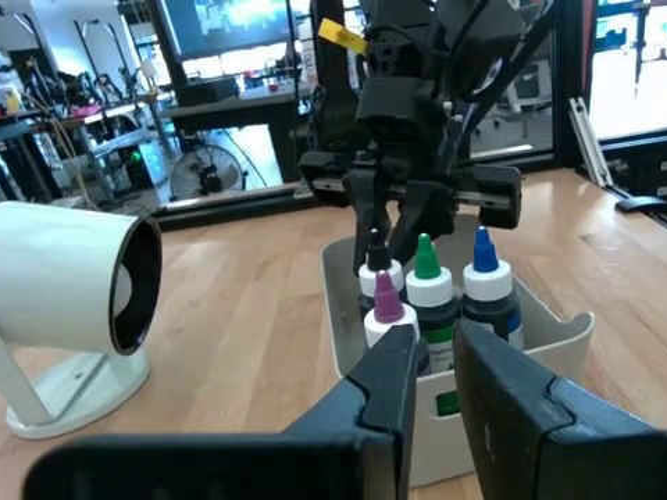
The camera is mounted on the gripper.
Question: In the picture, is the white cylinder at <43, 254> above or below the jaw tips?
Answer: above

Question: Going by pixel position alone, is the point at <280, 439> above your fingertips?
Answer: no

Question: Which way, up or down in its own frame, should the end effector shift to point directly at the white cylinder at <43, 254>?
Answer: down

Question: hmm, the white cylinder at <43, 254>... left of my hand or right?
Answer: left

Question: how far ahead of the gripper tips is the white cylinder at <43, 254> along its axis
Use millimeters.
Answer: about 179 mm

